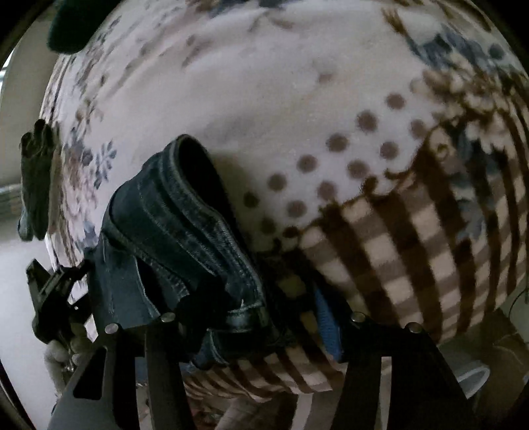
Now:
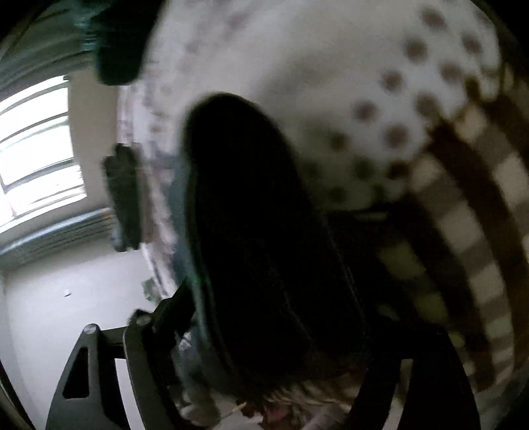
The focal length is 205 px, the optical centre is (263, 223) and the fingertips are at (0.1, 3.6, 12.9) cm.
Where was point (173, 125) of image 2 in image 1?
[99, 121]
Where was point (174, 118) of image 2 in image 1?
[102, 115]
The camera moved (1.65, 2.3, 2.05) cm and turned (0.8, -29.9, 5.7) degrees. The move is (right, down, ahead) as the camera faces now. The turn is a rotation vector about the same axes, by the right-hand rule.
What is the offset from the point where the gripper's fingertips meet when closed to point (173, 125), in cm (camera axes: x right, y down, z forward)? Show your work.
Match in image 1: (99, 121)
Lens distortion: too large to triangulate
Depth ~ 22.3 cm
Right of the camera ~ -11.6 cm
Down from the camera ~ -12.7 cm
From the fingertips = (right, down, depth) - fingertips = (-11.6, -12.7, 22.3) - (0.1, 3.6, 12.9) = (-11.7, -16.3, 9.4) cm
Would the fingertips close on that exact spot? no
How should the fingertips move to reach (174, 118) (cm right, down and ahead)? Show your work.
Match in image 1: (102, 115)
Lens distortion: too large to triangulate
Depth ~ 21.6 cm
Right of the camera ~ -11.2 cm
Down from the camera ~ -13.3 cm
From the fingertips = (right, down, depth) - fingertips = (-11.2, -13.3, 21.6) - (0.1, 3.6, 12.9) = (-11.3, -16.9, 8.7) cm
Would the fingertips close on that exact spot? no
